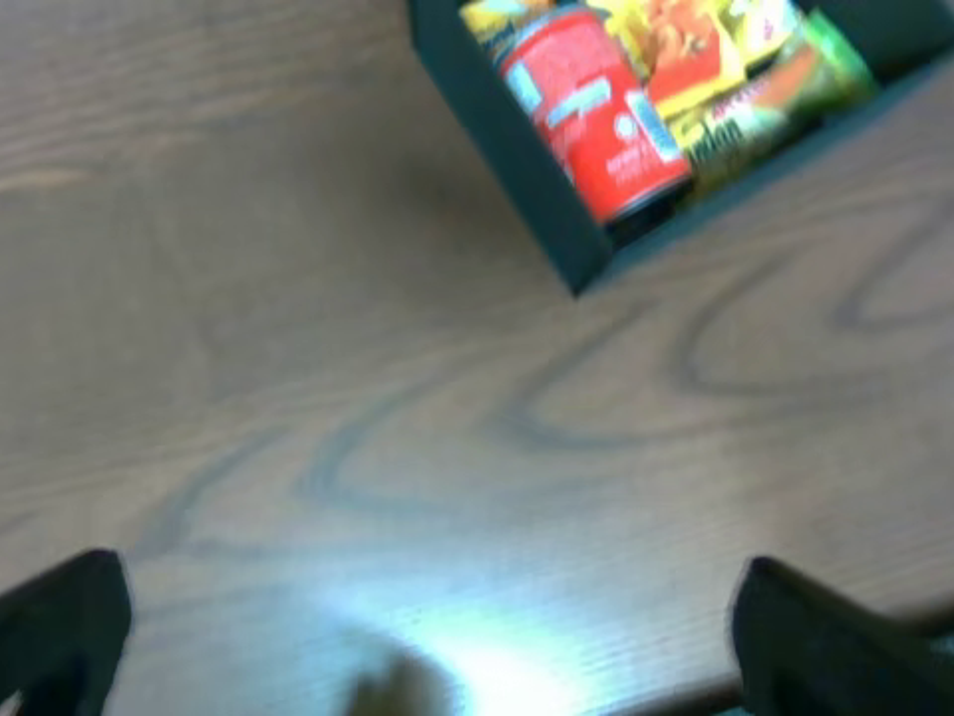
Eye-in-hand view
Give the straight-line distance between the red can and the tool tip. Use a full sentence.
Right now, the red can is 0.28 m from the gripper tips.
